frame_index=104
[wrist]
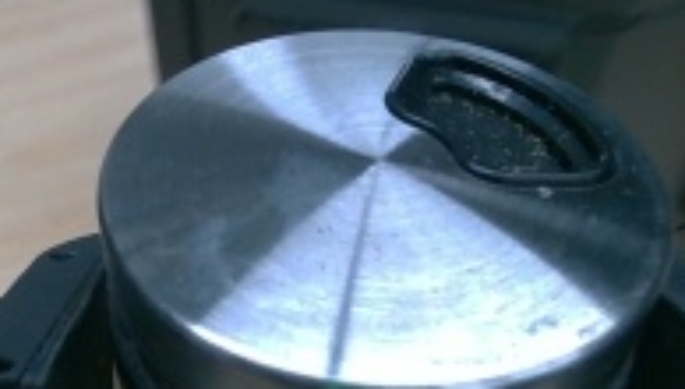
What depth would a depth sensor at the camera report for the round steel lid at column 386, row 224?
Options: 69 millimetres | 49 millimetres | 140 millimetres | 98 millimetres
69 millimetres
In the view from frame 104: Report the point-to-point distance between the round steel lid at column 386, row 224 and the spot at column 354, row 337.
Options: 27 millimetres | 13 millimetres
13 millimetres
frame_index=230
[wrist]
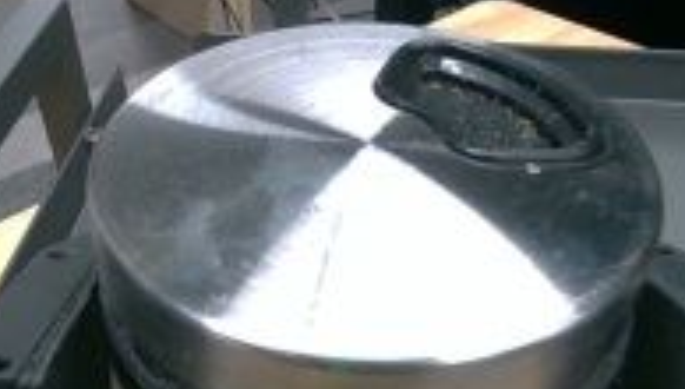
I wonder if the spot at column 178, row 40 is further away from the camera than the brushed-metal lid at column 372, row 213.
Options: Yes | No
Yes
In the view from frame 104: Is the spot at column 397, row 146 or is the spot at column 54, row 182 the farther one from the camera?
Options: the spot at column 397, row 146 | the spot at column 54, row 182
the spot at column 54, row 182
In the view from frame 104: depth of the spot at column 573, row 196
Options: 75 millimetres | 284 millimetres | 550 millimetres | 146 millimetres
75 millimetres
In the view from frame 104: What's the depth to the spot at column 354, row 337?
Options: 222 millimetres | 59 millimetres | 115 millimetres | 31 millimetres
59 millimetres
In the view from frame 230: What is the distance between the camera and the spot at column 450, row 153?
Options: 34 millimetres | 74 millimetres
74 millimetres
